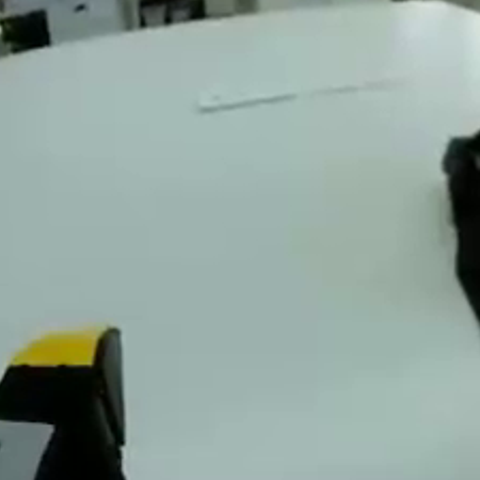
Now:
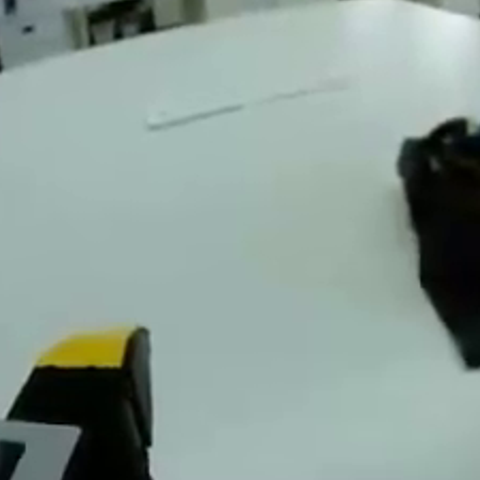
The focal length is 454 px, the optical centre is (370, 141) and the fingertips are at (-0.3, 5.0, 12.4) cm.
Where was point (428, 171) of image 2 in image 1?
[473, 169]
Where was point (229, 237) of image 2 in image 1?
[272, 221]
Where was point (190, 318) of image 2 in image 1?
[224, 297]
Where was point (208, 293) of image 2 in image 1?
[245, 273]
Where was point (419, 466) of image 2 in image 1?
[441, 450]
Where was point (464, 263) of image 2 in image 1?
out of view
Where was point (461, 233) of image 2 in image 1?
out of view
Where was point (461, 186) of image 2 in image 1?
out of view
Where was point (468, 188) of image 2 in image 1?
out of view
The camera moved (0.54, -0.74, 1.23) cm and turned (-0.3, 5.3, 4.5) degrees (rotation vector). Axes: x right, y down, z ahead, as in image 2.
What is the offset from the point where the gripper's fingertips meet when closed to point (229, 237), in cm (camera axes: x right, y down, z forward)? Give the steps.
In image 1: (272, 221)
Lens distortion: small
Without the rotation = (272, 221) rotated by (0.3, -5.3, -4.5) degrees = (234, 230)
Parallax in y = 230 - 237 = -7 px, too small to triangulate
Estimated depth ≈ 33.2 cm
Right of the camera ≈ -10.9 cm
Down from the camera ≈ 7.4 cm
Offset = (right, down, depth) - fingertips = (-10.9, 7.4, 33.2) - (-0.3, 5.0, 12.4) = (-10.6, 2.4, 20.8) cm
Between the fingers? no
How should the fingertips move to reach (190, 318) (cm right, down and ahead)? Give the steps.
In image 1: (224, 297)
Lens distortion: too large to triangulate
Estimated depth ≈ 25.6 cm
Right of the camera ≈ -11.4 cm
Down from the camera ≈ 11.3 cm
Offset = (right, down, depth) - fingertips = (-11.4, 11.3, 25.6) - (-0.3, 5.0, 12.4) = (-11.1, 6.3, 13.2) cm
Between the fingers? no
